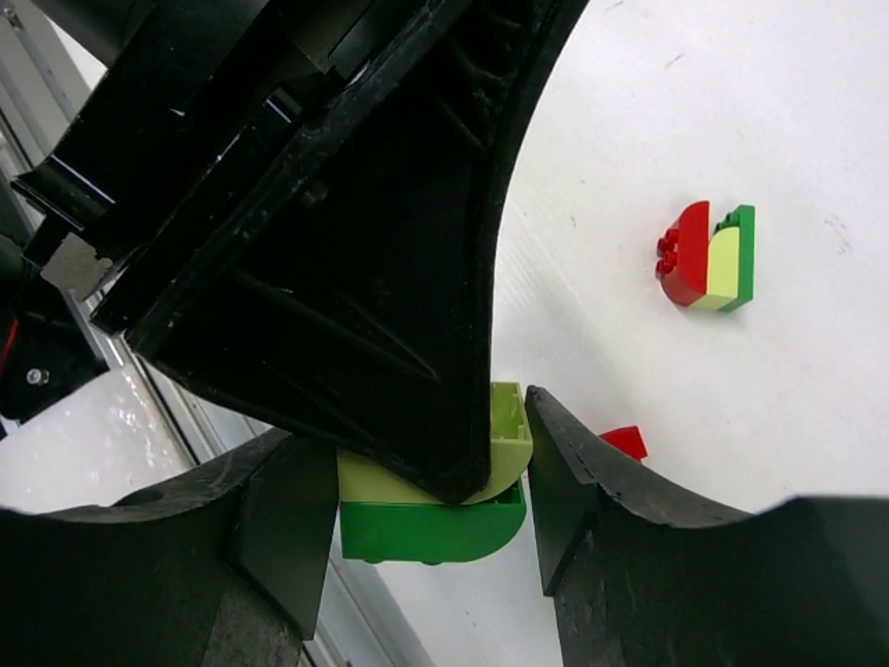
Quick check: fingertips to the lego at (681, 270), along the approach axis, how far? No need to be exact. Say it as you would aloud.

seven inches

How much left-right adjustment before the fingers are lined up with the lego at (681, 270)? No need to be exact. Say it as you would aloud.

six inches right

